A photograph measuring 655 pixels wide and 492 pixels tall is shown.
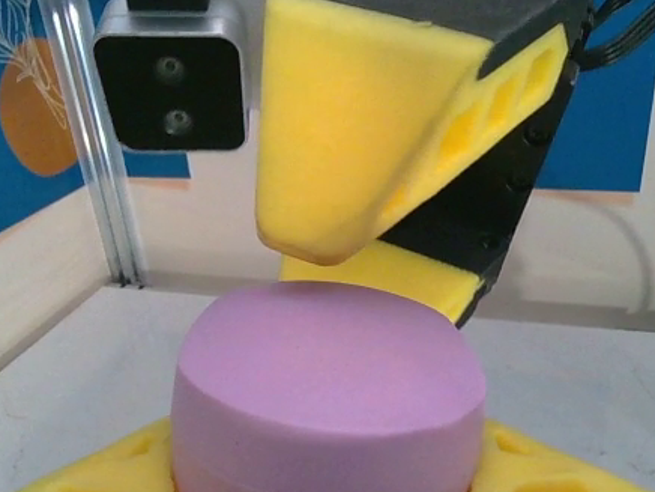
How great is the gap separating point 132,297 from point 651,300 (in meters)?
0.616

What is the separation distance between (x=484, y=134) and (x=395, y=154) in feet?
0.077

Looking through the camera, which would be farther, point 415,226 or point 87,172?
point 87,172

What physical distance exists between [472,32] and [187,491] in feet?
0.229

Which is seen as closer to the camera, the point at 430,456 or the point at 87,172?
the point at 430,456

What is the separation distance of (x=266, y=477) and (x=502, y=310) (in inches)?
27.29

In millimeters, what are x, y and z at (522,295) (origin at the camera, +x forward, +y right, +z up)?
(704, 231, -59)

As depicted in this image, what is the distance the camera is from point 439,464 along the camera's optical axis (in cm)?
6.5

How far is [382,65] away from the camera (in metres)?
0.081

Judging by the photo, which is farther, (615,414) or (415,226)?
(615,414)

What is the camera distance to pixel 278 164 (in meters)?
0.088

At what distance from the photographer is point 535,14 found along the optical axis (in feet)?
0.281

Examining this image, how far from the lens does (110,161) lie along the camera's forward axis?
2.551ft

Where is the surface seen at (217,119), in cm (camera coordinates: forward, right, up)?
(17.8, -3.3, 3.8)

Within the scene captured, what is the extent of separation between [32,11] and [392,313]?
74.1 centimetres

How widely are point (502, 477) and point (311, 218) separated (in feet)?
0.140

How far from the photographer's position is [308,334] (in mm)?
79

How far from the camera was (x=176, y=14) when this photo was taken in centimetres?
16.2

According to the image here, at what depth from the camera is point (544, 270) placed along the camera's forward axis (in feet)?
2.232

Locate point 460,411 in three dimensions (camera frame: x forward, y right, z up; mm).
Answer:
(69, 15, -19)

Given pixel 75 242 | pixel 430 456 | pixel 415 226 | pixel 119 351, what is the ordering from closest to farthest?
1. pixel 430 456
2. pixel 415 226
3. pixel 119 351
4. pixel 75 242

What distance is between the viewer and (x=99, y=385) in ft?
1.947

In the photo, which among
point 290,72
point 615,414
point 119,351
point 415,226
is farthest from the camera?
point 119,351
